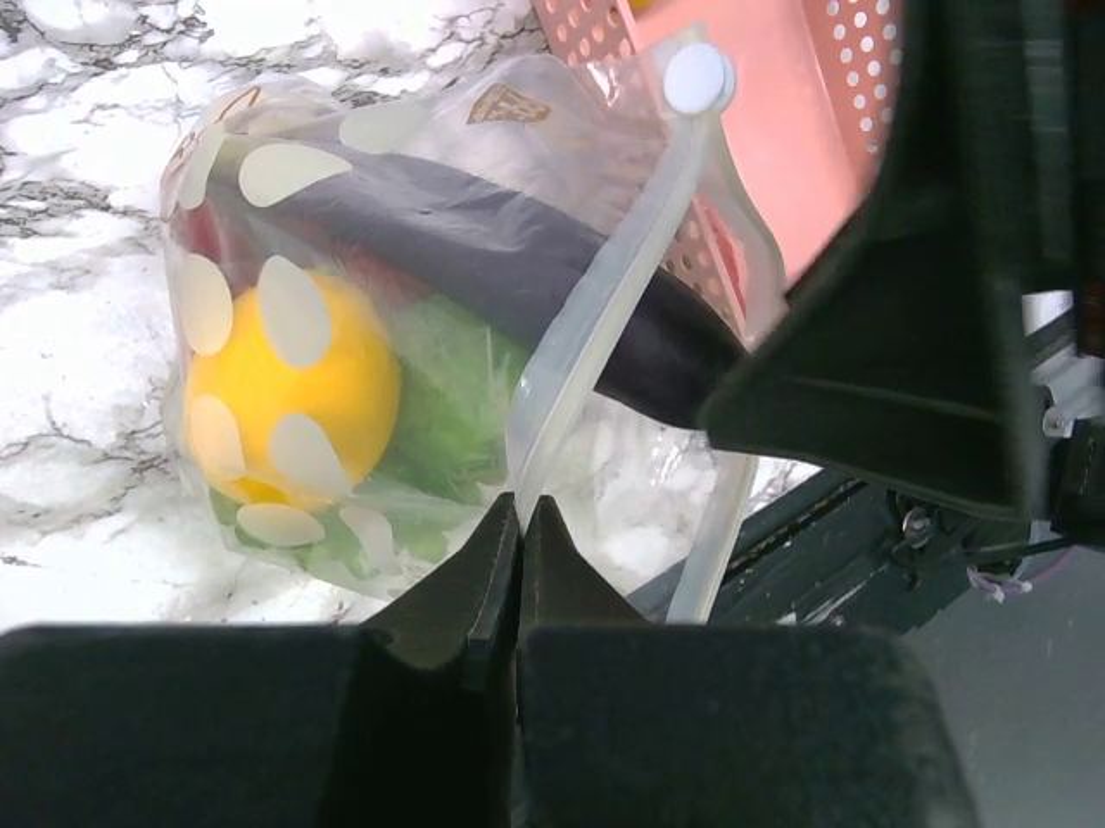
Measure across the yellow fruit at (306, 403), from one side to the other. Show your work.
True span ≈ 5.8 cm
Opposite edges: (223, 343), (380, 456)
Span in the image = √((380 - 223)² + (456 - 343)²) = 193 px
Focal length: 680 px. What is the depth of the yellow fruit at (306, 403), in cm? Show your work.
Distance from the camera = focal length · true span / span in the image = 680 · 5.8 / 193 = 20.4 cm
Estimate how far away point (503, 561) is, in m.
0.102
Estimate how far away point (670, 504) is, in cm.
41.9
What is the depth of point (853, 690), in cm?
3.1
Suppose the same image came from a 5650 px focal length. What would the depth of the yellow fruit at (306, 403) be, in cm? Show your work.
Distance from the camera = focal length · true span / span in the image = 5650 · 5.8 / 193 = 169.8 cm
